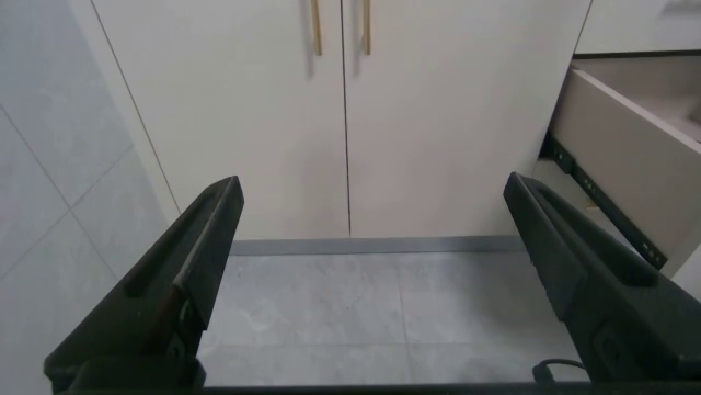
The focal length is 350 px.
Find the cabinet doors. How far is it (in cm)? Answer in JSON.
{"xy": [340, 110], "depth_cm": 68.5}
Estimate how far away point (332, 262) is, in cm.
99.3
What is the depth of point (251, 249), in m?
0.993
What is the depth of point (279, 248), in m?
0.997
